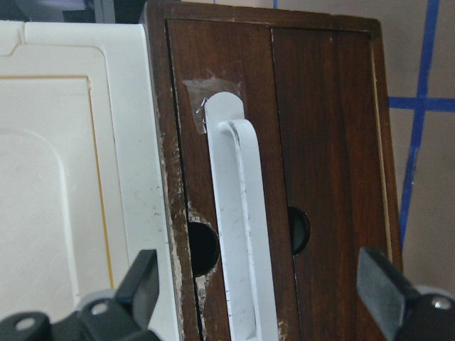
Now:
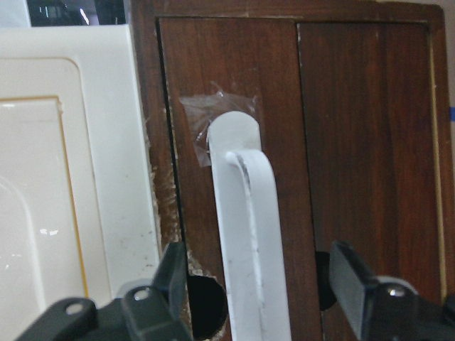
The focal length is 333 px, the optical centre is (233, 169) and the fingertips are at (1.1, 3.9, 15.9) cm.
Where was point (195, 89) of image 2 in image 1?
[195, 74]
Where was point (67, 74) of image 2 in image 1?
[95, 59]
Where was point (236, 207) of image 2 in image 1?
[226, 166]
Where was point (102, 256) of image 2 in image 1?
[119, 204]
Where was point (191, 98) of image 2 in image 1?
[191, 81]
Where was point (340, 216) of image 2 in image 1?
[306, 179]
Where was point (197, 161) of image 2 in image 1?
[196, 130]
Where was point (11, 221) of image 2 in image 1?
[47, 173]
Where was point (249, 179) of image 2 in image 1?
[238, 137]
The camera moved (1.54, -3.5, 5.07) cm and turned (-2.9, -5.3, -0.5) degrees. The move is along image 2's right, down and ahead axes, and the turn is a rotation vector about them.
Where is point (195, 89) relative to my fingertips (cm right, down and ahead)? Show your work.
In image 1: (195, 74)
Lens distortion: small
With the camera's turn undone = (195, 74) rotated by (2.9, 5.3, 0.5) degrees = (227, 56)
Parallax in y = 56 - 89 = -33 px
Pixels from centre = 56 - 169 = -113 px
Depth = (focal length * move down - pixels from centre * move ahead) / parallax = (333 * (-3.5) - (-113) * 5.07) / (-33) = (-1165.5 - (-572.91)) / (-33) = -592.59 / (-33) = 18.0 cm
Right of the camera = (x - centre x) * depth / focal length = (195 - 233) * 18.0 / 333 = -2.1 cm
Down from the camera = (y - centre y) * depth / focal length = (89 - 169) * 18.0 / 333 = -4.3 cm
From the fingertips = (right, down, depth) - fingertips = (-2.1, -4.3, 18.0) - (1.1, 3.9, 15.9) = (-3.2, -8.2, 2.1) cm
Between the fingers? no
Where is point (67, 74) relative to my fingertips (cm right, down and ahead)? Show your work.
In image 1: (95, 59)
Lens distortion: small
With the camera's turn undone = (95, 59) rotated by (2.9, 5.3, 0.5) degrees = (129, 43)
Parallax in x = 129 - 67 = 62 px
Pixels from centre = 129 - 233 = -104 px
Depth = (focal length * move right - pixels from centre * move ahead) / parallax = (333 * 1.54 - (-104) * 5.07) / 62 = (512.82 - (-527.28)) / 62 = 1040.1 / 62 = 16.8 cm
Right of the camera = (x - centre x) * depth / focal length = (67 - 233) * 16.8 / 333 = -8.4 cm
Down from the camera = (y - centre y) * depth / focal length = (74 - 169) * 16.8 / 333 = -4.8 cm
From the fingertips = (right, down, depth) - fingertips = (-8.4, -4.8, 16.8) - (1.1, 3.9, 15.9) = (-9.5, -8.7, 0.9) cm
Between the fingers? no
